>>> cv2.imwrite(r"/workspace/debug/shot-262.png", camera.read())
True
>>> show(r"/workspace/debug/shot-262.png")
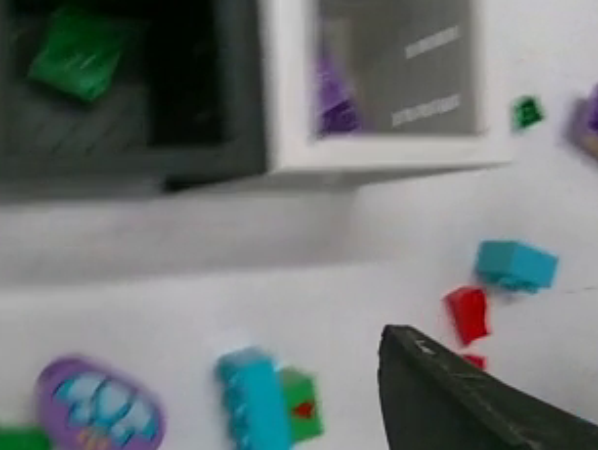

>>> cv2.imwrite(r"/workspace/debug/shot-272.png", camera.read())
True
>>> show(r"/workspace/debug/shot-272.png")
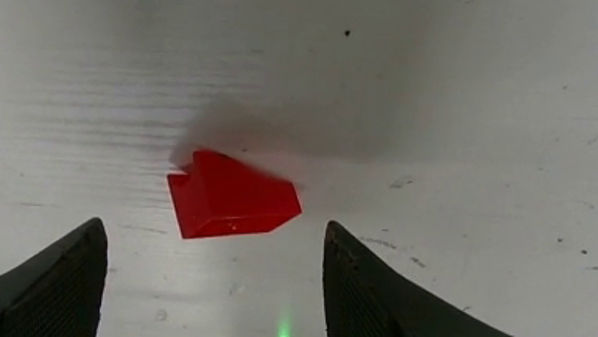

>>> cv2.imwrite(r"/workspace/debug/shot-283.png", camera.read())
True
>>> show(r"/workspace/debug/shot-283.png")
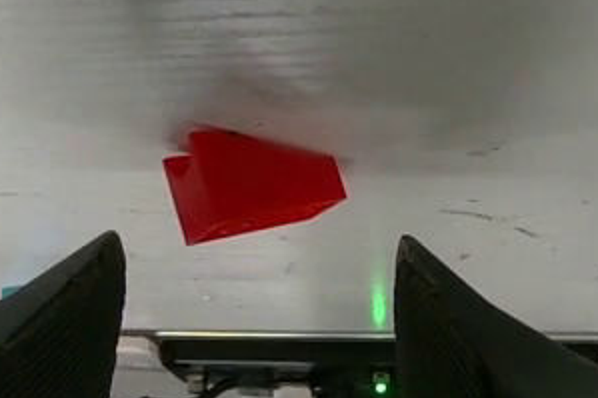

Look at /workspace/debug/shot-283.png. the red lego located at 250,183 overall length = 0.035m.
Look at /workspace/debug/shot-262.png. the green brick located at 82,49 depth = 0.342m.
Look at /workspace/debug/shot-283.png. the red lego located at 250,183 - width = 0.020m.
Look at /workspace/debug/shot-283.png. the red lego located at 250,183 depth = 0.157m.
